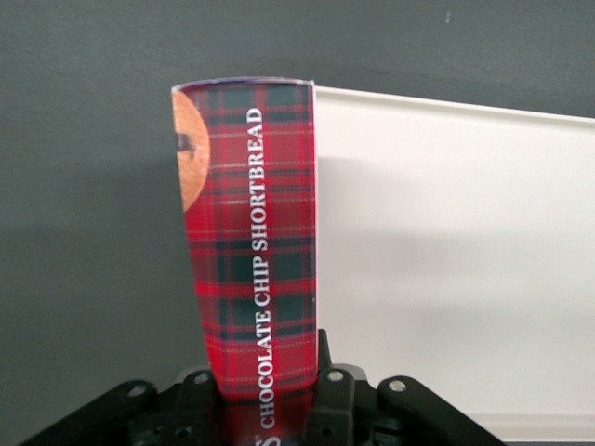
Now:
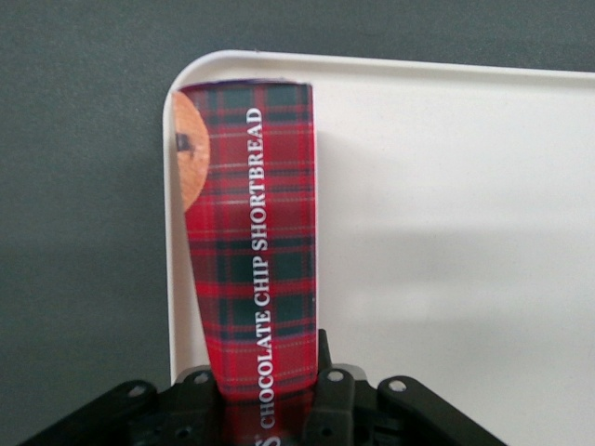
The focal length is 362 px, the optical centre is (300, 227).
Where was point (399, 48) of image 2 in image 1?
[405, 89]
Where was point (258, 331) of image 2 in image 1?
moved
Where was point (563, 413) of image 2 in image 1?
[511, 374]
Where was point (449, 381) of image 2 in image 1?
[426, 345]
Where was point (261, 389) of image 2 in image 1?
moved
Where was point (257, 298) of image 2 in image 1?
moved
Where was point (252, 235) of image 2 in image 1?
moved
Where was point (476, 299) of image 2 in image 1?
[451, 283]
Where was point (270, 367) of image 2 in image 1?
moved
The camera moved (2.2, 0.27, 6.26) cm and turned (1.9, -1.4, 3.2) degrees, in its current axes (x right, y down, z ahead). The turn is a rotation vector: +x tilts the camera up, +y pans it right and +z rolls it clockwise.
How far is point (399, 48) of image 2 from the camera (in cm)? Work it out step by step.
Same point in image 1: (405, 89)
Lens distortion: small
Without the rotation = (405, 89) rotated by (-1.9, 1.4, -3.2) degrees = (406, 96)
Shift in y = 96 - 48 = 48 px
Pixels from centre = 96 - 227 = -131 px
Depth = (focal length * move down - pixels from centre * move ahead) / shift = (362 * 0.27 - (-131) * 6.26) / 48 = (97.74 - (-820.06)) / 48 = 917.8 / 48 = 19.1 cm
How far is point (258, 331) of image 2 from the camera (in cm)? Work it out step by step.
Same point in image 1: it moved, so can't triangulate
Depth by eye: about 10.8 cm
